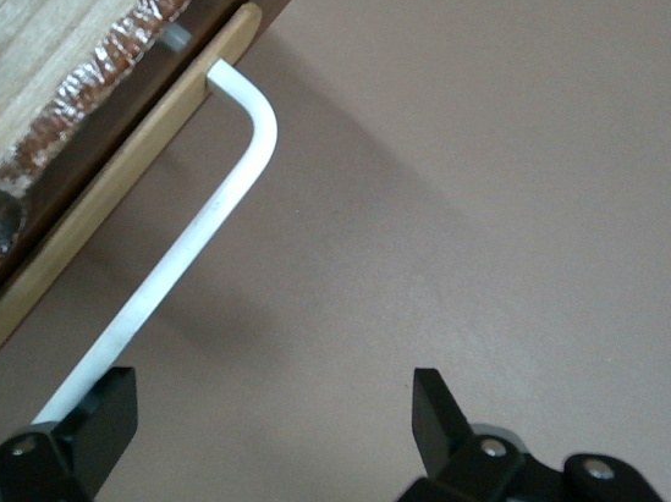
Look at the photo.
- What lateral correction lines the TCP up with the white bar handle?
- 0.011 metres to the left
- How far is the white bar handle displaced vertically from the end effector's aim, in the end effector frame?
A. 0.102 metres up
B. 0.102 metres down
- A
